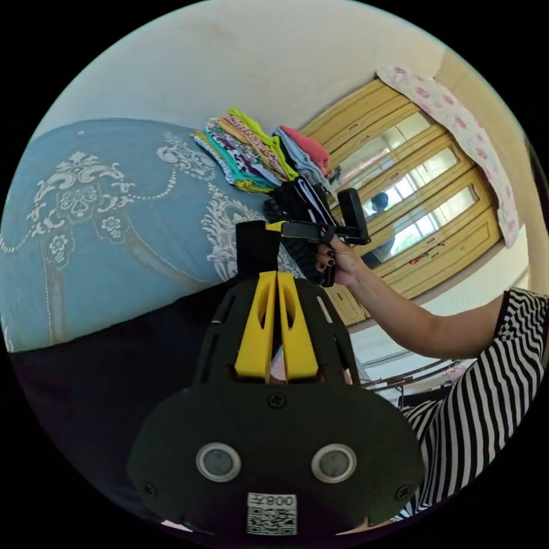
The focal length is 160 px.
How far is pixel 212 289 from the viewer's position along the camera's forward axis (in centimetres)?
33.4

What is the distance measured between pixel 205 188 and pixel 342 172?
1391mm

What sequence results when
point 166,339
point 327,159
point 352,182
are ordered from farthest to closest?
point 352,182 → point 327,159 → point 166,339

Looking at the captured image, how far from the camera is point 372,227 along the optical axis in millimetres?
1360

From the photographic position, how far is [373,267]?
4.965 feet

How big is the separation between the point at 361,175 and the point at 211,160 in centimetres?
130.0

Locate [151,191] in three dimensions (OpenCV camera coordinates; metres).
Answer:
(-0.337, -0.237, 0.315)

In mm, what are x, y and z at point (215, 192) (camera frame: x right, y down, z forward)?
(-220, -316, 507)

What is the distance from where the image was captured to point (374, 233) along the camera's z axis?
136.7 cm

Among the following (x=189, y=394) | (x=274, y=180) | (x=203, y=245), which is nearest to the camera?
(x=189, y=394)

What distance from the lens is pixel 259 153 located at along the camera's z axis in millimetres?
496

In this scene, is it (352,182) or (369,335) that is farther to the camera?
(369,335)

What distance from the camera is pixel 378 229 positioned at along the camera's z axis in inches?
52.52

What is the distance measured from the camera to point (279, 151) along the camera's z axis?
526 mm

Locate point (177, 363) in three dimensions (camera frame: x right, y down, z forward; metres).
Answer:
(-0.155, 0.131, 0.204)

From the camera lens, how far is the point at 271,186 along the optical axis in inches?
30.62

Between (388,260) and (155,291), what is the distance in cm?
182.4

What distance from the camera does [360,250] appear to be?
149.4cm

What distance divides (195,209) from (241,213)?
0.191 meters

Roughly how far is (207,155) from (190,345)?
2.686 ft

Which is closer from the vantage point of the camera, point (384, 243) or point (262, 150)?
point (262, 150)

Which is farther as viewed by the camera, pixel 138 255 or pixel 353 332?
pixel 353 332

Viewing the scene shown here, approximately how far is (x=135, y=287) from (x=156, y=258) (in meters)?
0.079
